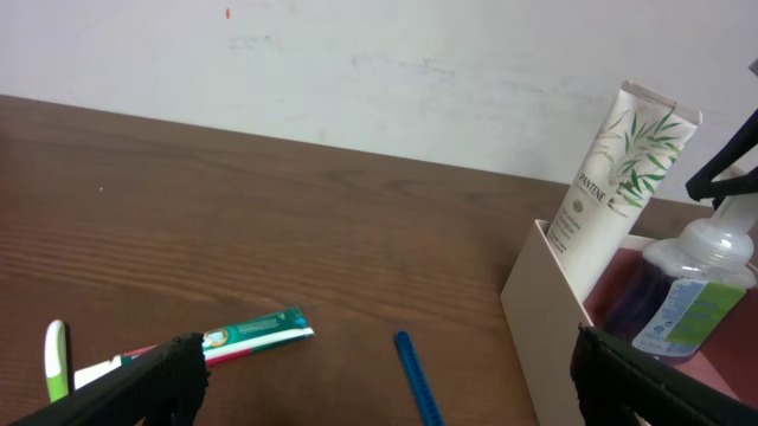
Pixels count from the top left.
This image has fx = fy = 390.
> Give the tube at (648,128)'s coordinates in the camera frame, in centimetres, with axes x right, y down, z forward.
[16.4, -5.3, 23.5]
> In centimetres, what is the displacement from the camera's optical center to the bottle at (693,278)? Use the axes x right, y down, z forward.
[22.3, 4.6, 27.3]
